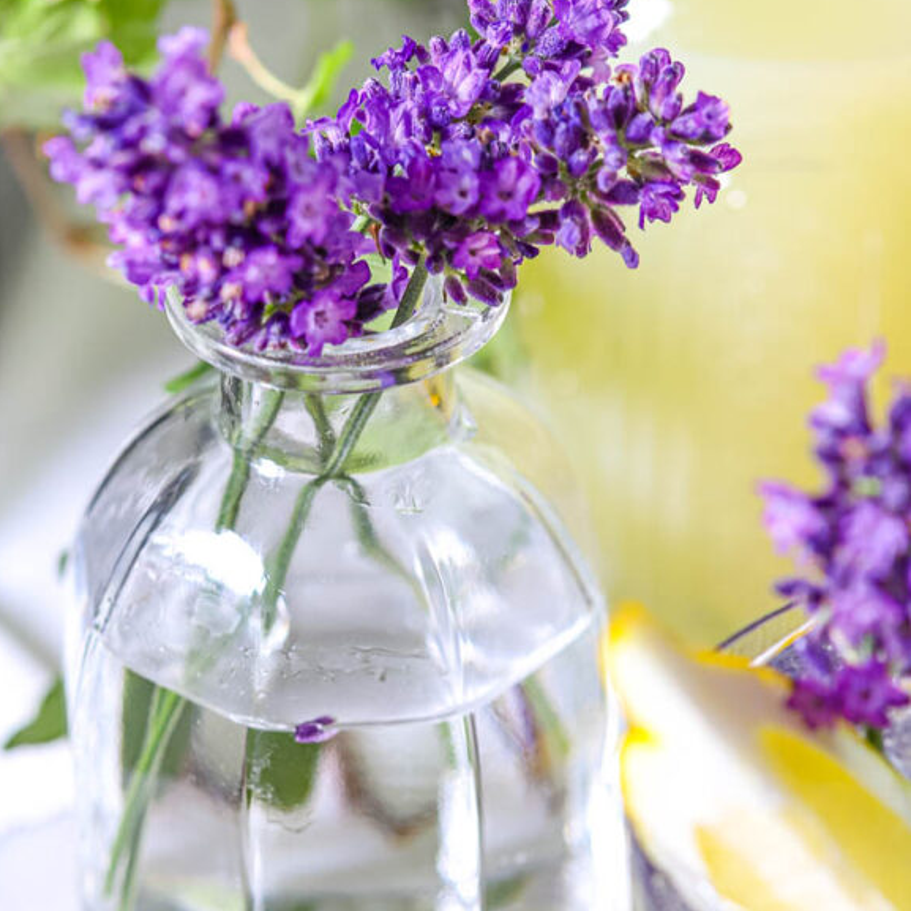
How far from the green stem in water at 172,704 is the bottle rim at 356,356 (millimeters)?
61

